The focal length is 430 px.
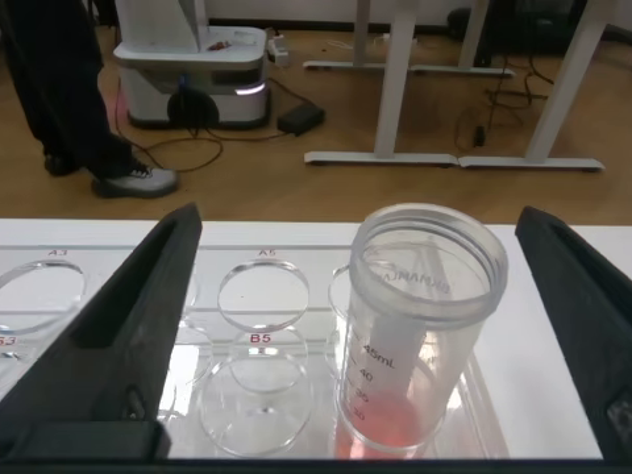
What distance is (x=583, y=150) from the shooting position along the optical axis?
69.44 inches

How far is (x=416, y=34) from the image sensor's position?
286.9 cm

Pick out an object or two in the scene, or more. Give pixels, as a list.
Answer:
- clear rack (257, 339)

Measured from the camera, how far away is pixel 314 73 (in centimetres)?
227.8

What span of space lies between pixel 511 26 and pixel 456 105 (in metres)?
0.958

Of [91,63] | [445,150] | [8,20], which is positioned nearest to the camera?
[8,20]

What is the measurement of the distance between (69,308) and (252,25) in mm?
3053

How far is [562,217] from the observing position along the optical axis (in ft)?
4.658

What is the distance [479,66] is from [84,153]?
2158 millimetres

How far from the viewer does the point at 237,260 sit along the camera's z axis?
0.762 ft

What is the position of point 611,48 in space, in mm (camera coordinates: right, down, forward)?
(1993, -1274, 2784)

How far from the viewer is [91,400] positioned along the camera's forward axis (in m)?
0.075

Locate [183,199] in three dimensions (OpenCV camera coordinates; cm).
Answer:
(-43.9, -12.5, 142.6)

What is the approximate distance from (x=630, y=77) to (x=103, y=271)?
3.072m

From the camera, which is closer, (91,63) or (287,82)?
(91,63)

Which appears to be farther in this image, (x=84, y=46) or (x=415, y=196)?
(x=415, y=196)

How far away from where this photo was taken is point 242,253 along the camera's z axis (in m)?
0.236

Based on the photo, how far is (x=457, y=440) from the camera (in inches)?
6.63
